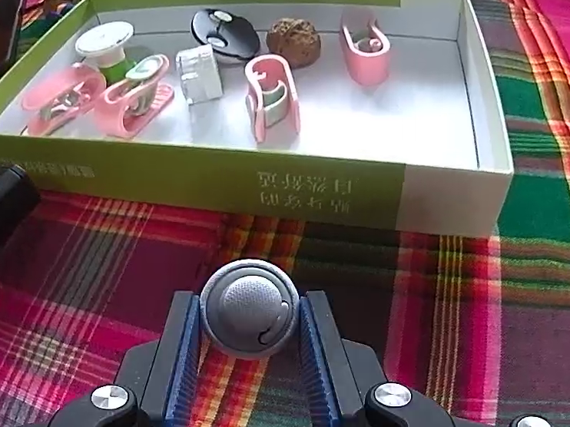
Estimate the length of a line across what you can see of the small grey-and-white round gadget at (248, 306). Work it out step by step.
Real size ≈ 2.5 cm
Endpoints: (248, 259), (248, 358)
Apparent size = 358 - 259 = 99 px
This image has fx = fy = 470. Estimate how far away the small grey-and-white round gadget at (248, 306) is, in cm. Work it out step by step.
Depth = focal length · real size / apparent size = 470 · 2.5 / 99 = 11.9 cm
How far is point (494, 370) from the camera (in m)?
0.128
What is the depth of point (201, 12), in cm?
26.0
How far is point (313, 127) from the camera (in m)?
0.215
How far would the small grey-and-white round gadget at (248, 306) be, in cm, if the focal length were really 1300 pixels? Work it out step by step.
Depth = focal length · real size / apparent size = 1300 · 2.5 / 99 = 32.8 cm
